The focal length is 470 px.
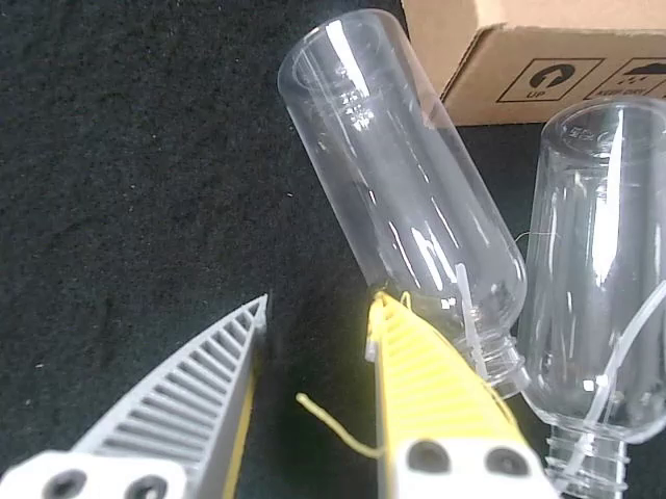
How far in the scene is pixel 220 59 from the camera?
19.4 centimetres

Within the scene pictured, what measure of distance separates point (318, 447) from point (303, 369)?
0.086 feet

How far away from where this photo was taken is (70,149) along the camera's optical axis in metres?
0.178

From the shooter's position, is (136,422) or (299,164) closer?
(136,422)

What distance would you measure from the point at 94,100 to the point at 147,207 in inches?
1.93

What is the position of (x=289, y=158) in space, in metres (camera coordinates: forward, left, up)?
(0.183, 0.013, 0.033)

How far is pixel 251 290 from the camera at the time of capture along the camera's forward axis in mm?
172

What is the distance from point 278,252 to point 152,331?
0.169ft

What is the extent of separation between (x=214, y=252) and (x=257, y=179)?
33 millimetres

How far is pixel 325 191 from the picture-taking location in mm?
181

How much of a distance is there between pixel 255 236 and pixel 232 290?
21mm

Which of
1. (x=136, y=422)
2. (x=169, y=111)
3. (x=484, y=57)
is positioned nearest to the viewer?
(x=136, y=422)

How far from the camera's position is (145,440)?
8.8 centimetres

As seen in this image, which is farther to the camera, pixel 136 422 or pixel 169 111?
pixel 169 111

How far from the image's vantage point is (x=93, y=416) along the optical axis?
155mm

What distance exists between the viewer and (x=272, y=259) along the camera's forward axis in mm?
175

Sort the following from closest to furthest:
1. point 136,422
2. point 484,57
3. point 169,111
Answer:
point 136,422
point 484,57
point 169,111

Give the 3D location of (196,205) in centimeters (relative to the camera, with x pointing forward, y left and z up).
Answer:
(17.7, 4.7, 1.4)

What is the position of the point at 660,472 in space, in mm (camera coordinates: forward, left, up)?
(167, -121, -82)

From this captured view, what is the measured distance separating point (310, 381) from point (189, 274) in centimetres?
5.7

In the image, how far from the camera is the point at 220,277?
0.551ft

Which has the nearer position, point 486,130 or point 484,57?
point 484,57

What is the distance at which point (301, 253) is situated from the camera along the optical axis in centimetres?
17.4
